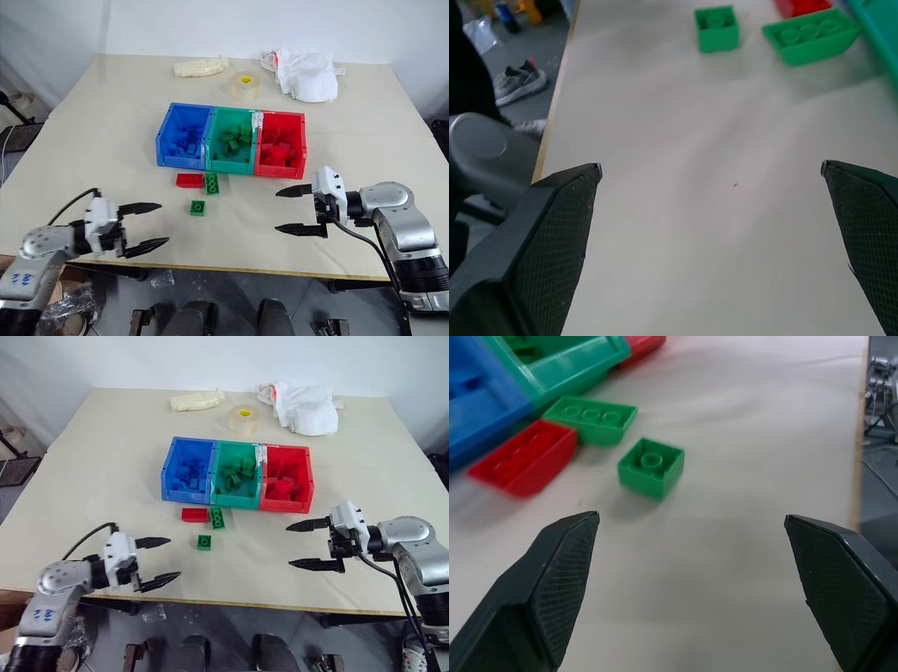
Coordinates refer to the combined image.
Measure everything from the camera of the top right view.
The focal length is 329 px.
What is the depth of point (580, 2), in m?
0.32
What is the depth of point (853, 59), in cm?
23.7
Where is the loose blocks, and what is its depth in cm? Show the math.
Pixel: (717, 28)
Opposite edges: (715, 7), (720, 50)
Apparent span = sqrt((720 - 715)^2 + (50 - 7)^2) = 43 px
Real span ≈ 3.3 cm
Distance from the camera = focal length * real span / apparent span = 329 * 3.3 / 43 = 25.2 cm
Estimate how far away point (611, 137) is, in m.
0.21
